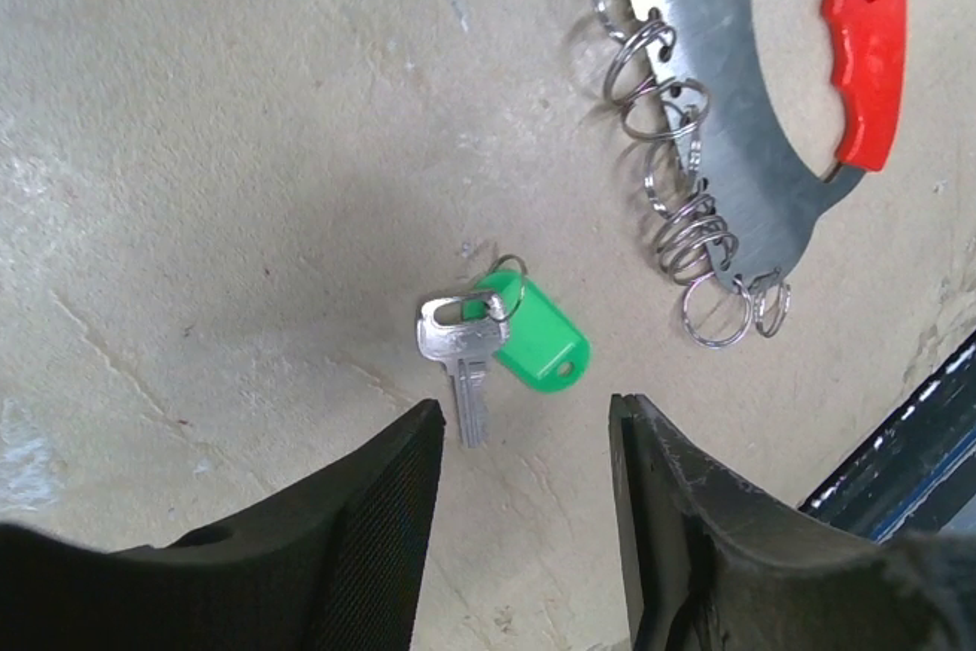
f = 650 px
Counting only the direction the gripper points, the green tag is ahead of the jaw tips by 33 millimetres.
